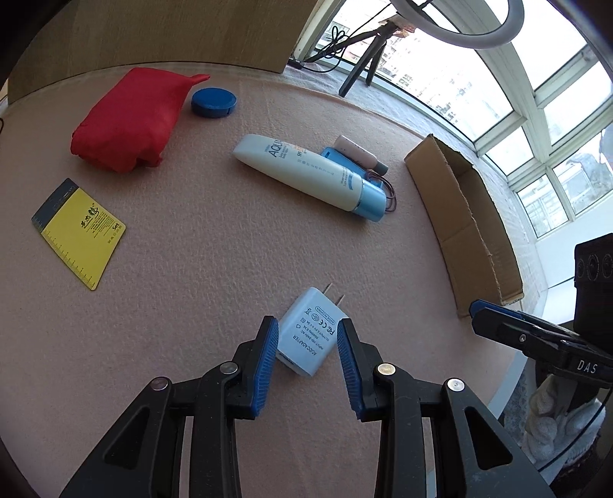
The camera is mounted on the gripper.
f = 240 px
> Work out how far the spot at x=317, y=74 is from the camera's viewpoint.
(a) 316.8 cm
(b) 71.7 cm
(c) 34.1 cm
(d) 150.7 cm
(c) 34.1 cm
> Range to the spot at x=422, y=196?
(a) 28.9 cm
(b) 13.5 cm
(a) 28.9 cm
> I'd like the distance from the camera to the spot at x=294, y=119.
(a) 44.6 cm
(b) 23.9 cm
(b) 23.9 cm
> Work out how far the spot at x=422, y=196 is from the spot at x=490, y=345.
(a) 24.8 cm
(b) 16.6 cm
(a) 24.8 cm
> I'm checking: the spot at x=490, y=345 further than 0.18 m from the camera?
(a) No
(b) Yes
(b) Yes
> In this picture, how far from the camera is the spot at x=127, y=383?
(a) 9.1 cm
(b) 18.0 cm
(a) 9.1 cm
